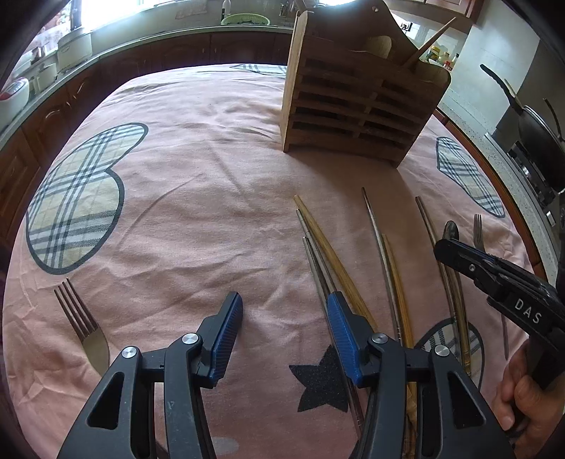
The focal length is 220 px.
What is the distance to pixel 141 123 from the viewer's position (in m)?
0.21

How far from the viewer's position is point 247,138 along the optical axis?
0.21 m

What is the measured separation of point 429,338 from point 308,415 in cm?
10.1

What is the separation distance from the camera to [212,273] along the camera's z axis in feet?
0.43

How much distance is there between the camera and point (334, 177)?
0.20 metres

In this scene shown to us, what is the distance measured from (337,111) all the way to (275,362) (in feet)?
0.66

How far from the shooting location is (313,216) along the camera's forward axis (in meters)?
0.17

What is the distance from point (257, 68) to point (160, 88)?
7.78 inches

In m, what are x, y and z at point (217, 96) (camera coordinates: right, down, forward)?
(-0.093, -0.209, 0.259)

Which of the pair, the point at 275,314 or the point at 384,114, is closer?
the point at 275,314

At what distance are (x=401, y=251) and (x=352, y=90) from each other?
0.14m

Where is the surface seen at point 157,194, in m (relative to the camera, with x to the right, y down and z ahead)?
(-0.100, -0.040, 0.157)

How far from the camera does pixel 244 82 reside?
29.7cm

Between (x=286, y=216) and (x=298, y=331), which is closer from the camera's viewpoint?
(x=298, y=331)

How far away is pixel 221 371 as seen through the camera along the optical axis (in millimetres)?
72

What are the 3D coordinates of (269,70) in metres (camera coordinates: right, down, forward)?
(-0.028, -0.347, 0.351)

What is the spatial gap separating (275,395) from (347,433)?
5.1cm

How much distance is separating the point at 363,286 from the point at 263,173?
0.391ft

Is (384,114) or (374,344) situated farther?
(384,114)

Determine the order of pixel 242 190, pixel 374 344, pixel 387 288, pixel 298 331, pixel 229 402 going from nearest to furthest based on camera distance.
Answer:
pixel 374 344 → pixel 229 402 → pixel 298 331 → pixel 387 288 → pixel 242 190

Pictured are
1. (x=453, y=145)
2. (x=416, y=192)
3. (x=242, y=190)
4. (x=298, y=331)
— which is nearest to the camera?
(x=298, y=331)

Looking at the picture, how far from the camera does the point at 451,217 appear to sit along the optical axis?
0.20 m

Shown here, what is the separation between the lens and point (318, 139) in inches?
7.90
